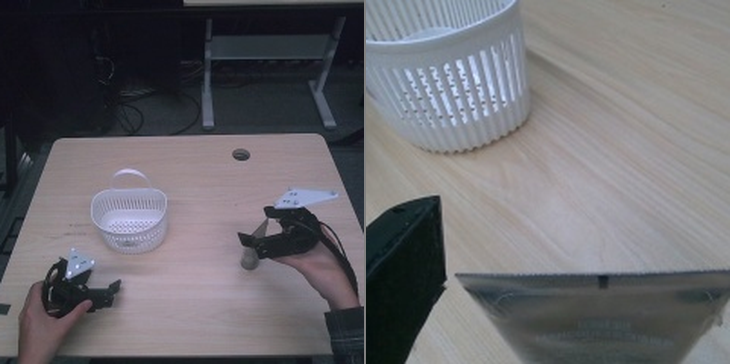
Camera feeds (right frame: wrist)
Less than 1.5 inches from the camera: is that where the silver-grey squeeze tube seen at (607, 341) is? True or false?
false
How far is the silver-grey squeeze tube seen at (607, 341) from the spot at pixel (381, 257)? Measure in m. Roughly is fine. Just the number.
0.06
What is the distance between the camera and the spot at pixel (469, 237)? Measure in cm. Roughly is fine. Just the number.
26
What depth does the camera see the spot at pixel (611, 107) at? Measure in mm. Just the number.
331
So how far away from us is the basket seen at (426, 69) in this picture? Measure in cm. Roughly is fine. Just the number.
25
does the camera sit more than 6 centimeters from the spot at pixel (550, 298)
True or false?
true
